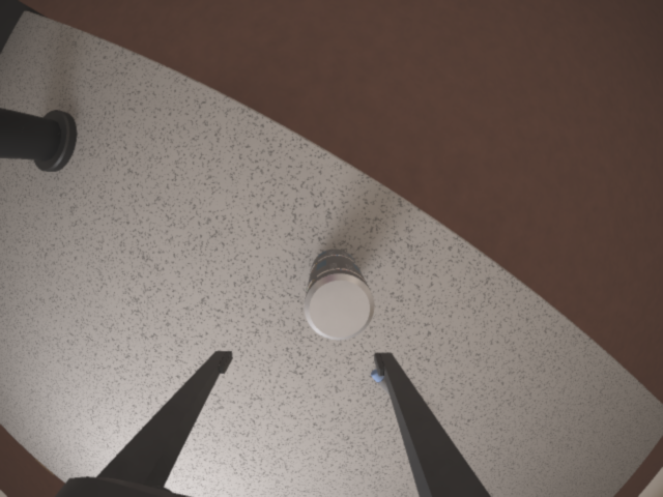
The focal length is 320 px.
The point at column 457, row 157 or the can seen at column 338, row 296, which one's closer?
The can seen at column 338, row 296.
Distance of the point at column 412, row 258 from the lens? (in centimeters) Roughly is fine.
It's about 37 centimeters away.
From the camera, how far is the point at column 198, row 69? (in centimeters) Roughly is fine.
It's about 108 centimeters away.
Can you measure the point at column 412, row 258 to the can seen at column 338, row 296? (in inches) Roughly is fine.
approx 6 inches
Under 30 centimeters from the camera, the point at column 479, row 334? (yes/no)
no
